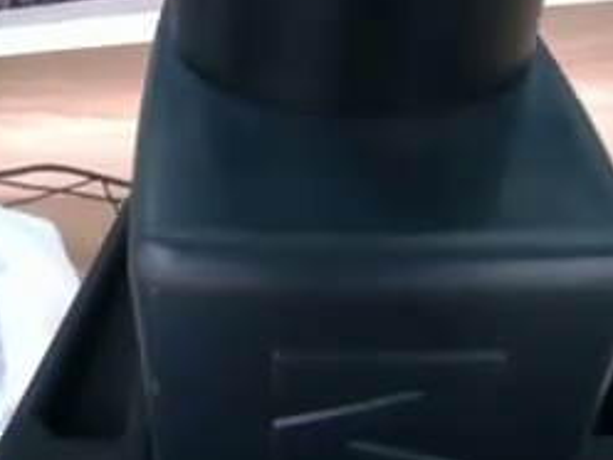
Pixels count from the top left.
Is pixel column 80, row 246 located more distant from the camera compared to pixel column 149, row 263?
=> yes
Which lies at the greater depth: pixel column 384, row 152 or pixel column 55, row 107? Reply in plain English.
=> Of pixel column 384, row 152 and pixel column 55, row 107, the camera is farther from pixel column 55, row 107.
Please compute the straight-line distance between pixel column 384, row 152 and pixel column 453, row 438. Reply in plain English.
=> The direct distance between pixel column 384, row 152 and pixel column 453, row 438 works out to 0.9 inches.
